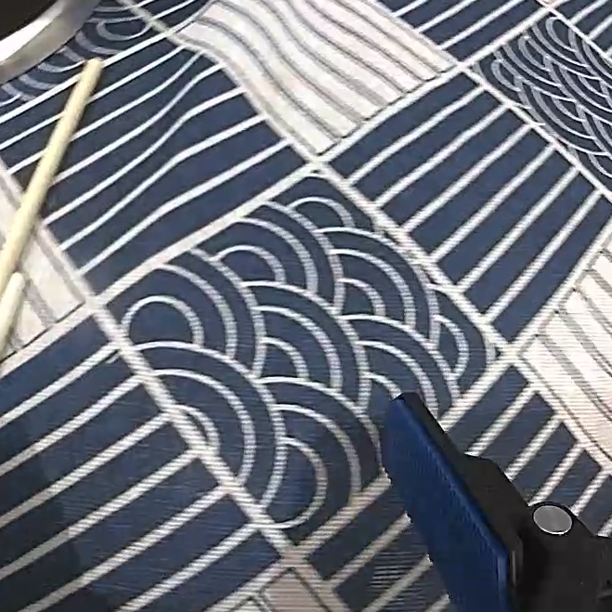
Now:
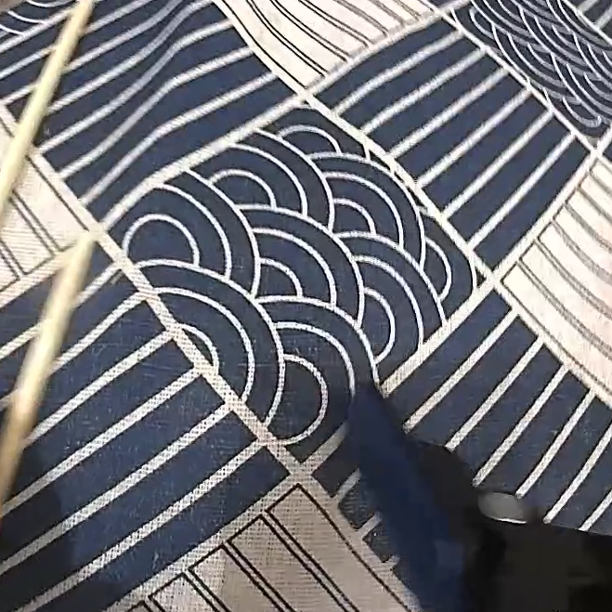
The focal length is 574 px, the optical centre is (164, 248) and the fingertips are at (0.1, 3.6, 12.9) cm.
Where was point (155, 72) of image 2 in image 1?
[162, 141]
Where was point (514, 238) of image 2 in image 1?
[534, 308]
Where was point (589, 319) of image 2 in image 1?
[608, 392]
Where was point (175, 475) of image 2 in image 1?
[168, 552]
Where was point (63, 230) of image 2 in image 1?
[61, 302]
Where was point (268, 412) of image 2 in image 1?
[265, 495]
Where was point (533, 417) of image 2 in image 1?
[543, 498]
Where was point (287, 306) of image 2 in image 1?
[288, 389]
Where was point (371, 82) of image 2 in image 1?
[387, 147]
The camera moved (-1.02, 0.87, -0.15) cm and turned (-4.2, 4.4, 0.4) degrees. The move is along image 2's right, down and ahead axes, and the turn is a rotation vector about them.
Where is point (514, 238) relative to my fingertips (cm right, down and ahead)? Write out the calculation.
Same point in image 1: (534, 308)
Lens distortion: too large to triangulate
Depth by eye ~ 13.9 cm
Right of the camera ~ 9.8 cm
Down from the camera ~ -0.3 cm
From the fingertips = (right, down, depth) - fingertips = (9.8, -0.3, 13.9) - (0.1, 3.6, 12.9) = (9.7, -3.9, 1.0) cm
Would the fingertips close on that exact spot? no
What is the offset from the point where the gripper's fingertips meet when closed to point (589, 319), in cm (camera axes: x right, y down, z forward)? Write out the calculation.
Same point in image 1: (608, 392)
Lens distortion: too large to triangulate
Depth by eye ~ 12.8 cm
Right of the camera ~ 12.0 cm
Down from the camera ~ 2.0 cm
From the fingertips = (right, down, depth) - fingertips = (12.0, 2.0, 12.8) - (0.1, 3.6, 12.9) = (11.9, -1.6, -0.1) cm
Would the fingertips close on that exact spot? no
